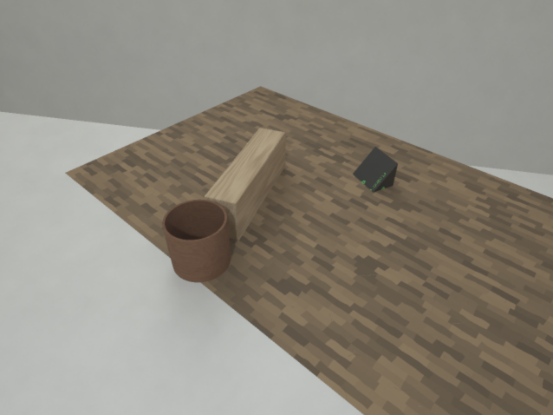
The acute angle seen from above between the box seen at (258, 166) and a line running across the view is 70 degrees.
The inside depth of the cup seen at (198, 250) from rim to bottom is 5.9 cm.
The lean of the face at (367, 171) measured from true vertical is 43 degrees.
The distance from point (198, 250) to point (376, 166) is 31.1 cm.
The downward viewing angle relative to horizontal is 40 degrees.
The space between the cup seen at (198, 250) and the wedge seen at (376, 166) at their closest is 23.4 cm.
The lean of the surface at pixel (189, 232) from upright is 1 degree.
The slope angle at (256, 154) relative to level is 0 degrees.
